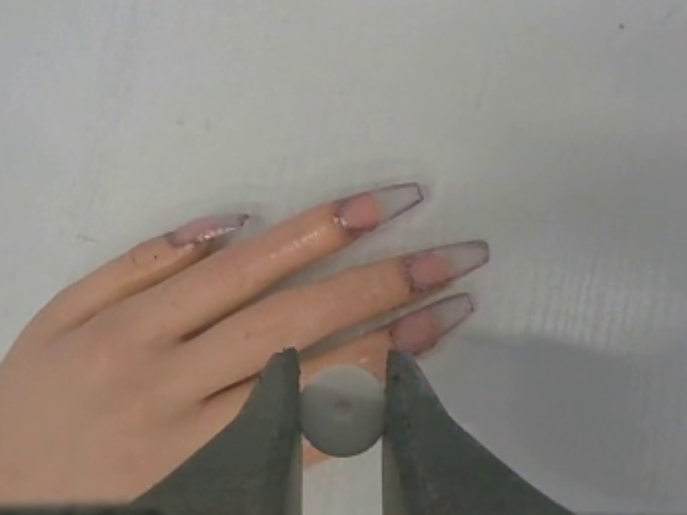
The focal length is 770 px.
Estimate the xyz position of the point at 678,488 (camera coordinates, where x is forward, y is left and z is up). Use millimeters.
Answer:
(183, -81, -56)

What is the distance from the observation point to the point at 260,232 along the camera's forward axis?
0.239m

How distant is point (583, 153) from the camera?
20.2 centimetres

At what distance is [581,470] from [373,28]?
13.9 centimetres

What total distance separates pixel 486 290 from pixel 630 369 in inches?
1.67

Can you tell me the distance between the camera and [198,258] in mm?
237

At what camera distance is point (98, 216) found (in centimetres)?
27.5

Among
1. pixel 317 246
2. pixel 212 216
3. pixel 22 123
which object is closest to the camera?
pixel 317 246

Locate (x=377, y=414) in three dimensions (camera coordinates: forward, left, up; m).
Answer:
(0.123, -0.005, -0.025)

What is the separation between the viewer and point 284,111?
0.244 meters

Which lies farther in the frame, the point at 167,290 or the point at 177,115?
the point at 177,115

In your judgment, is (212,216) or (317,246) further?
(212,216)

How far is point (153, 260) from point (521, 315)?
0.366 feet

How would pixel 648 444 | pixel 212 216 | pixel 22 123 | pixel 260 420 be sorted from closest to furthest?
pixel 260 420
pixel 648 444
pixel 212 216
pixel 22 123

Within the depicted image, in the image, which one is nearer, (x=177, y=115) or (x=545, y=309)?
(x=545, y=309)

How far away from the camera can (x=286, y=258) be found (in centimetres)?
21.5

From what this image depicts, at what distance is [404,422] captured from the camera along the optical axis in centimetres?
10.6

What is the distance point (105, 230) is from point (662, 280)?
0.599 feet

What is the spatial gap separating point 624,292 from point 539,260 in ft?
0.076

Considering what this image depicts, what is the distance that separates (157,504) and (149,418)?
0.477 feet

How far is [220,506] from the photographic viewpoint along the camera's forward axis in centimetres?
7.8

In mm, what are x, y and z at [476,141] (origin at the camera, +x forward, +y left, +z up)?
(215, -37, 32)

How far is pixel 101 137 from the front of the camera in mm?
277
